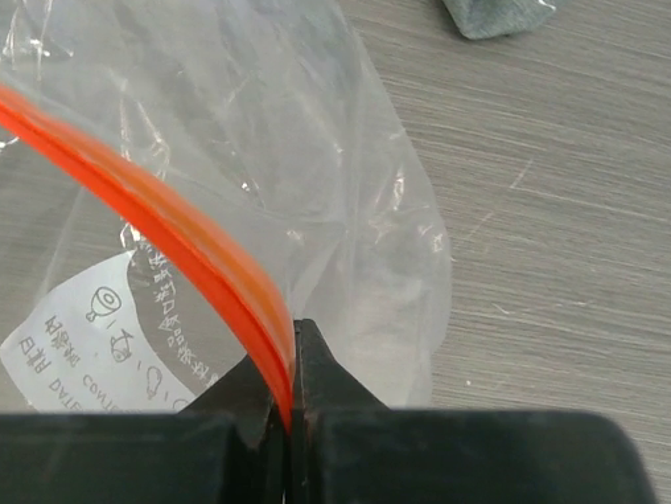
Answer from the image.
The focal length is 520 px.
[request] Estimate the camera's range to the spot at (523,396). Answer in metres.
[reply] 0.342 m.
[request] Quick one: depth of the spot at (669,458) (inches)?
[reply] 14.2 in.
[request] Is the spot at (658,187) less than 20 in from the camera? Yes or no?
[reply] Yes.
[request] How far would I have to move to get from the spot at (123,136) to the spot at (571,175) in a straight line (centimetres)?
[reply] 30.1 cm.
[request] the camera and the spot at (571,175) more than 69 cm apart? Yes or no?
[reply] No.
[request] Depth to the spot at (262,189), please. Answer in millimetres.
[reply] 309 mm.
